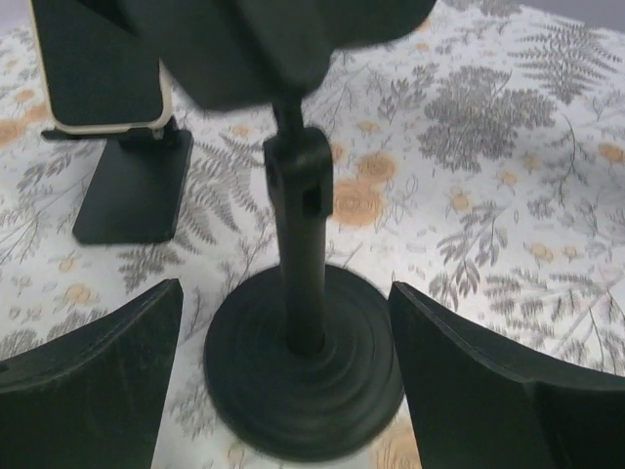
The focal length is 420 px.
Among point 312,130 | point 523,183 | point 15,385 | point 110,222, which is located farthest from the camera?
point 523,183

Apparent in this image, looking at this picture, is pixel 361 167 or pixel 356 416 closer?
pixel 356 416

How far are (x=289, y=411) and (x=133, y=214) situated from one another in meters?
0.17

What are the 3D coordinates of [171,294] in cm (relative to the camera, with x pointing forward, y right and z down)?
(13.4, -4.6, 2.0)

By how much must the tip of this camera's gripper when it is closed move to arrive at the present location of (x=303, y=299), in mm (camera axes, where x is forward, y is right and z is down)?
(25, 5, 7)

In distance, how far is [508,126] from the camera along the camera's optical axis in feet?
1.18

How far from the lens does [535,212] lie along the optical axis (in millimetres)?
301

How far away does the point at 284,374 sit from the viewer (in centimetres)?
21.7

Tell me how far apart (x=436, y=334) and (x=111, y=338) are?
0.08 m

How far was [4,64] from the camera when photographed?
0.43m

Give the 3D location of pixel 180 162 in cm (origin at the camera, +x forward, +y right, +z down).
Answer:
(32.1, -10.3, -5.6)

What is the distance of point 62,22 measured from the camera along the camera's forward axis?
236mm

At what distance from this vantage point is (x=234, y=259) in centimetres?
27.6

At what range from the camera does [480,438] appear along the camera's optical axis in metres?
0.08

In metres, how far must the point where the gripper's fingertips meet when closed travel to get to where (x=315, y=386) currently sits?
0.09

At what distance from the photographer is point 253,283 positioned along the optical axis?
25.0cm

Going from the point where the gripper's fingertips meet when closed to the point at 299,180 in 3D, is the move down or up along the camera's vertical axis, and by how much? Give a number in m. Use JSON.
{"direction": "up", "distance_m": 0.036}

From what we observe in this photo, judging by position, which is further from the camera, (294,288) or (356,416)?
(356,416)

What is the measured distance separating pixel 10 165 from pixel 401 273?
321mm

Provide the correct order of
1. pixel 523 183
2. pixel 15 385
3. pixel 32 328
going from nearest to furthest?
pixel 15 385
pixel 32 328
pixel 523 183

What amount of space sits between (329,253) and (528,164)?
0.18 meters

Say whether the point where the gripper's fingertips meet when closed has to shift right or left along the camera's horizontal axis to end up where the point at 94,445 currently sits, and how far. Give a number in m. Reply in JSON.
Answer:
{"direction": "left", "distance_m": 0.035}

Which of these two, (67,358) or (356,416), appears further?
(356,416)

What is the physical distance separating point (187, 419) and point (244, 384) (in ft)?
0.12

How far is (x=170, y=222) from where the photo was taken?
28.7 cm

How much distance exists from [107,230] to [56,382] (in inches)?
9.31

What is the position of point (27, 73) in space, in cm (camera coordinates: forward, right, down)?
(41.5, -29.2, -16.5)
